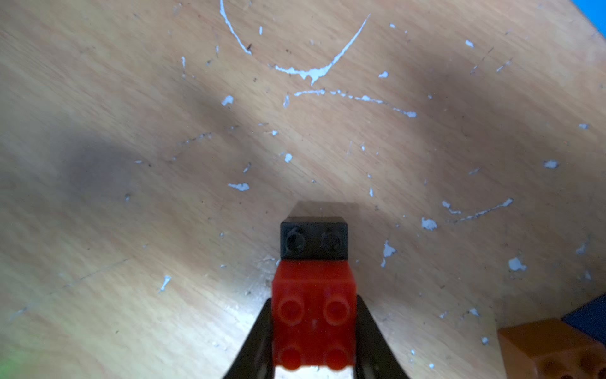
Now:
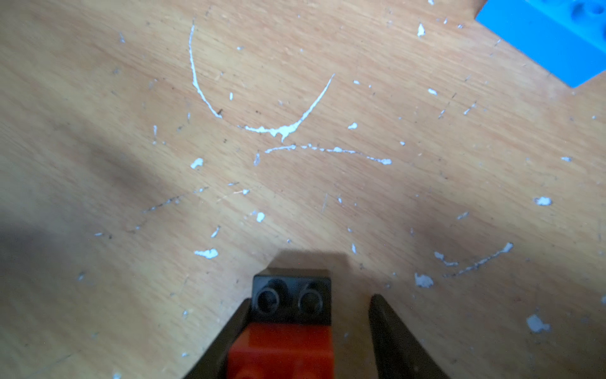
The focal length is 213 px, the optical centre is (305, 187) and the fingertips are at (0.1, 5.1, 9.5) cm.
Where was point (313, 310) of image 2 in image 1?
[334, 248]
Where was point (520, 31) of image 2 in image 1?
out of view
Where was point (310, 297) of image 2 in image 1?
[331, 239]
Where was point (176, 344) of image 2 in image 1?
[215, 257]
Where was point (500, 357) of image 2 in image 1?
[480, 286]
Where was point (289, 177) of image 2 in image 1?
[317, 122]
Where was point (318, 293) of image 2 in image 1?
[338, 235]
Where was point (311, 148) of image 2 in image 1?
[340, 94]
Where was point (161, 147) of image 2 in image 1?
[191, 82]
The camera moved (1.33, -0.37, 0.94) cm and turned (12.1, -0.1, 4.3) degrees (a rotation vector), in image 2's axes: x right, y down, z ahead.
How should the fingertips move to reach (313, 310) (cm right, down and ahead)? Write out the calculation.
Match in image 1: (334, 248)
Lens distortion: small
Without the rotation = (334, 248) rotated by (-12.1, 0.1, -4.3) degrees = (344, 298)
Parallax in x = 344 - 313 = 31 px
Pixels from centre = 344 - 305 = 39 px
Depth = (focal length * move right - pixels from centre * move ahead) / parallax = (213 * 1.33 - 39 * 0.94) / 31 = (283.29 - 36.66) / 31 = 246.63 / 31 = 8.0 cm
Right of the camera ~ 0.3 cm
Down from the camera ~ 4.3 cm
From the fingertips = (right, down, depth) - fingertips = (0.3, 4.3, 8.0) - (0.1, 5.1, 9.5) = (0.2, -0.8, -1.5) cm
Would the fingertips close on that exact spot? maybe
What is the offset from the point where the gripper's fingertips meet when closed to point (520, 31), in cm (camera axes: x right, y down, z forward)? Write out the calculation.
Match in image 1: out of view, so can't triangulate
Depth by eye ~ 11.4 cm
Right of the camera ~ 11.6 cm
Down from the camera ~ -7.9 cm
From the fingertips = (right, down, depth) - fingertips = (11.6, -7.9, 11.4) - (0.1, 5.1, 9.5) = (11.5, -13.0, 1.9) cm
Would the fingertips close on that exact spot? no
